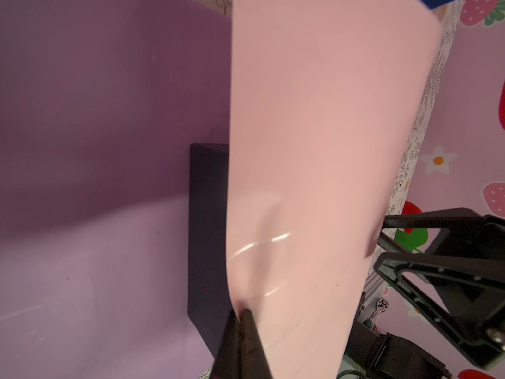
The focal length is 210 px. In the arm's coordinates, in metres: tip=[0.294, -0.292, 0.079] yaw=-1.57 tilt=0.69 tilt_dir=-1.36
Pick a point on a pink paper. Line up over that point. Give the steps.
Pink paper: pixel (332, 61)
Spot straight below the gripper: (174, 251)
Gap right in the picture ≈ 0.022 m
Gap up in the picture ≈ 0.095 m
Picture right, in the arm's axes = (cos(yaw), sin(yaw)) = (cos(-1.57), sin(-1.57)) = (0.001, -1.000)
Picture up, in the arm's axes = (-sin(yaw), cos(yaw)) = (1.000, 0.001)
Move = gap right · picture right + gap up · picture up = 0.022 · (0.001, -1.000) + 0.095 · (1.000, 0.001) = (0.095, -0.022) m
Target = tip + move = (0.294, -0.292) + (0.095, -0.022) = (0.389, -0.314) m
Length of the move = √(0.095² + (-0.022)²) = 0.098 m
Already lined up (within 0.02 m)? 0.098 ≥ 0.02, so no
